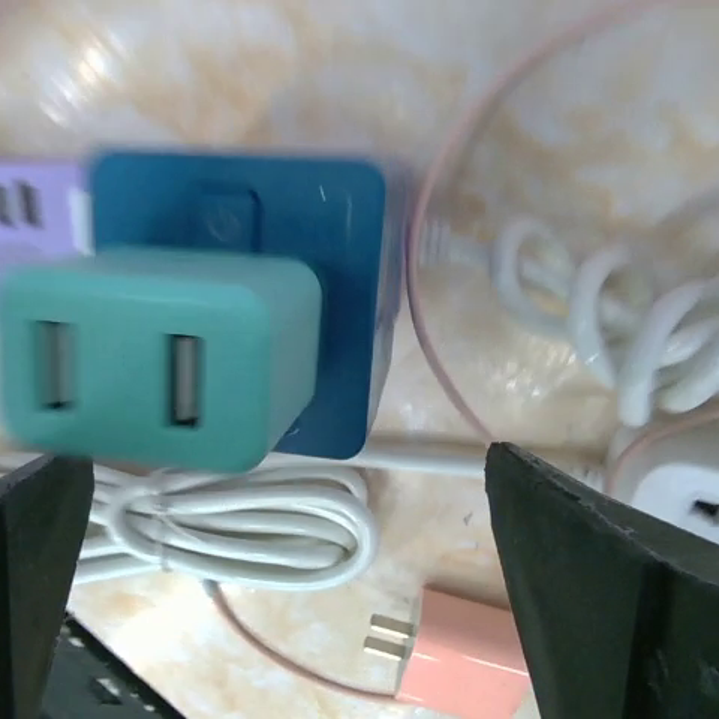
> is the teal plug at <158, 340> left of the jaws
Yes
